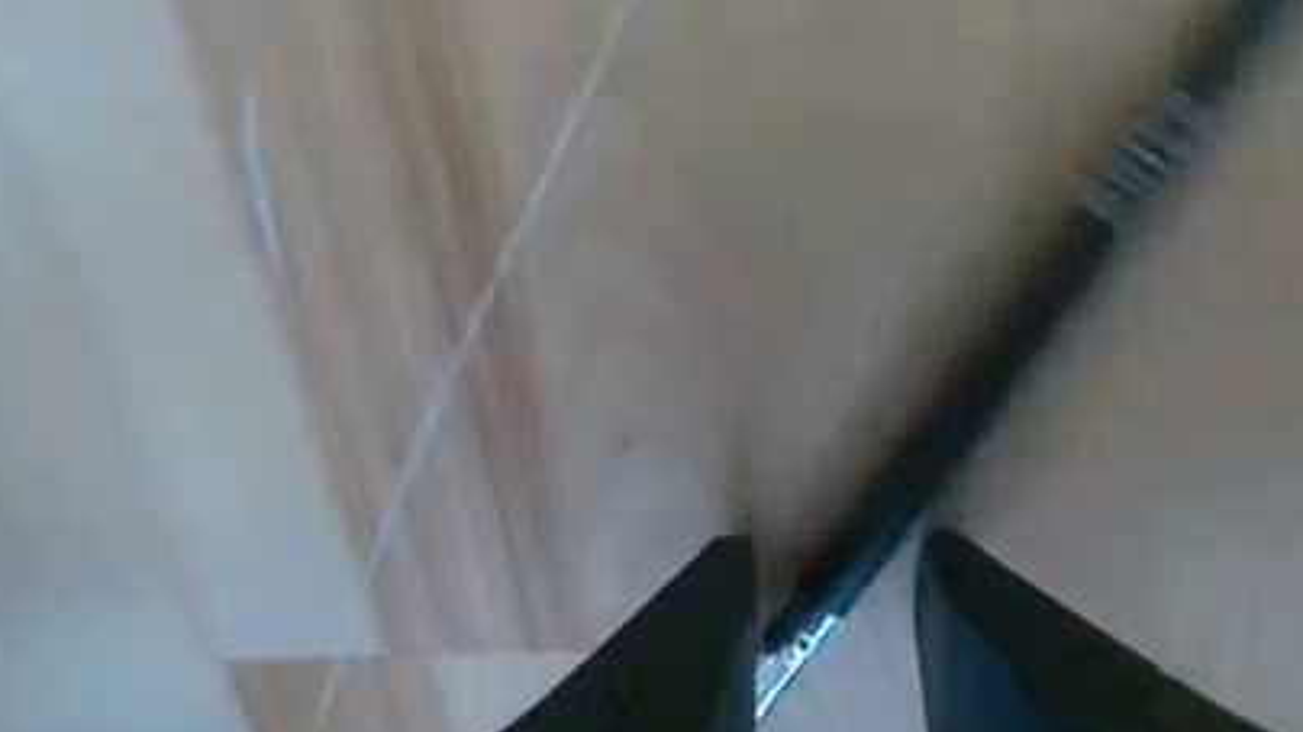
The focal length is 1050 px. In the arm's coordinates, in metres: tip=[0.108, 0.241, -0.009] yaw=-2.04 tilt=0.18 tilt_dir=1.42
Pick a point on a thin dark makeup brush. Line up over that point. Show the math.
Thin dark makeup brush: at (1140, 146)
Spot straight below the gripper: (847, 592)
Offset right in the image ≈ 0.022 m
Offset up in the image ≈ 0.047 m
Image right, in the arm's axes = (cos(yaw), sin(yaw)) = (cos(-2.04), sin(-2.04)) = (-0.452, -0.892)
Image up, in the arm's axes = (-sin(yaw), cos(yaw)) = (0.892, -0.452)
Move = offset right * image right + offset up * image up = 0.022 * (-0.452, -0.892) + 0.047 * (0.892, -0.452) = (0.032, -0.041) m
Goal = tip + move = (0.108, 0.241) + (0.032, -0.041) = (0.140, 0.200) m
Length of the move = sqrt(0.032^2 + (-0.041)^2) = 0.052 m
Lined up before the move (within 0.02 m)? 0.052 >= 0.02, so no
